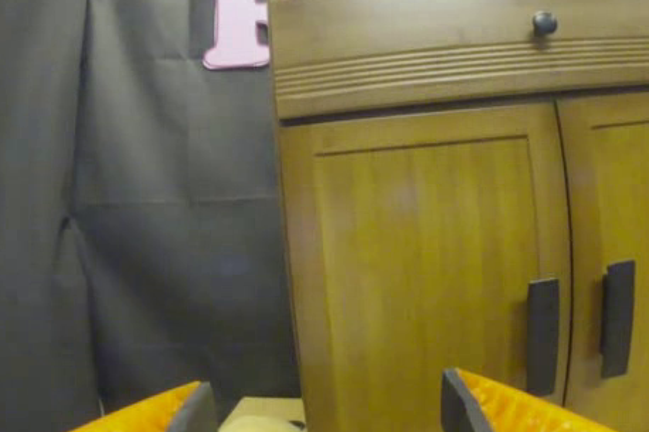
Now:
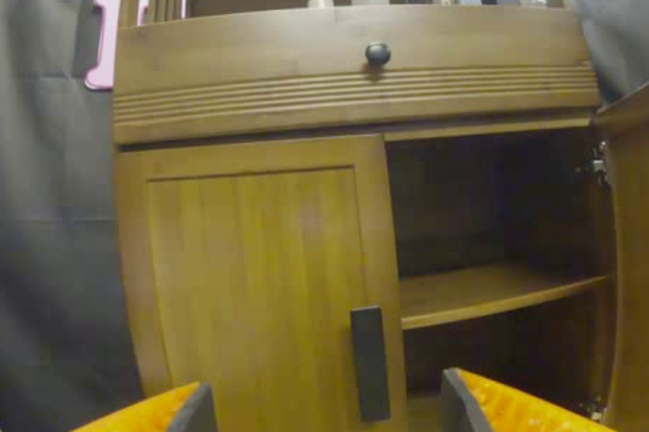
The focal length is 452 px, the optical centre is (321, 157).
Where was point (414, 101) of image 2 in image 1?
[582, 70]
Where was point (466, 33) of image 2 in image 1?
[614, 3]
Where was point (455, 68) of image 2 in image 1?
[616, 38]
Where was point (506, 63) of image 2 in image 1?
out of view
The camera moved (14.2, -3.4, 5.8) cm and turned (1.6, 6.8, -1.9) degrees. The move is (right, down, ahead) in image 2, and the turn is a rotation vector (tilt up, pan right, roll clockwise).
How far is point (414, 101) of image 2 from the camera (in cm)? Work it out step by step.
In image 1: (582, 70)
Lens distortion: too large to triangulate
Estimated depth ≈ 33.9 cm
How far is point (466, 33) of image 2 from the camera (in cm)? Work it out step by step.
In image 1: (614, 3)
Lens distortion: too large to triangulate
Estimated depth ≈ 34.3 cm
